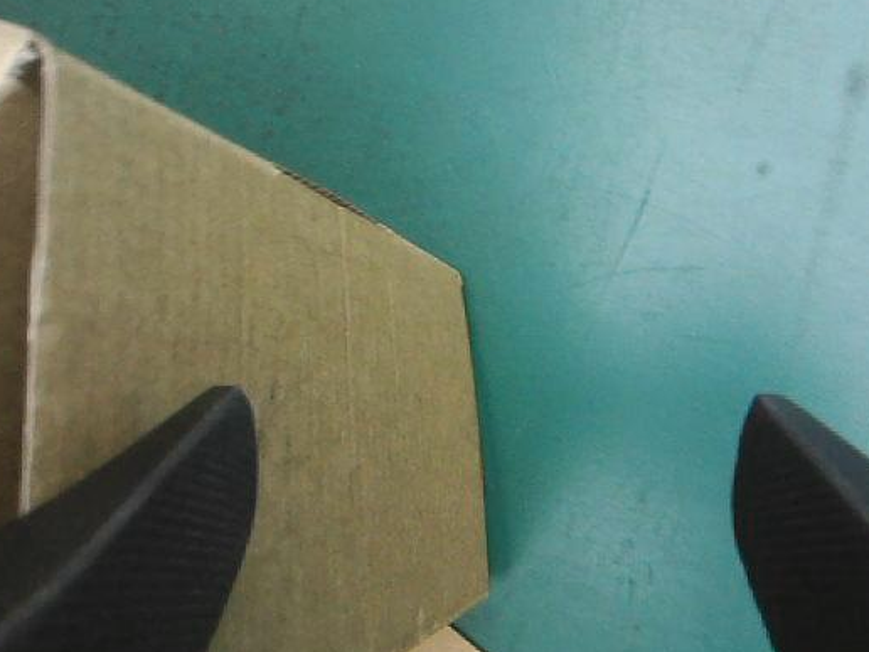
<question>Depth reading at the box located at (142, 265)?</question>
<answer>12 cm</answer>
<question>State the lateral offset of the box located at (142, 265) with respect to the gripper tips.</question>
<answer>5 cm to the left</answer>
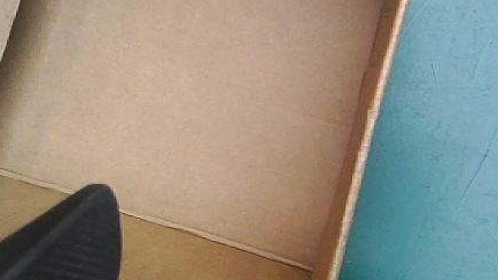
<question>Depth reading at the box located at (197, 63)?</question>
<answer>34 cm</answer>
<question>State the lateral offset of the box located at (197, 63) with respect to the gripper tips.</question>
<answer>7 cm to the left</answer>
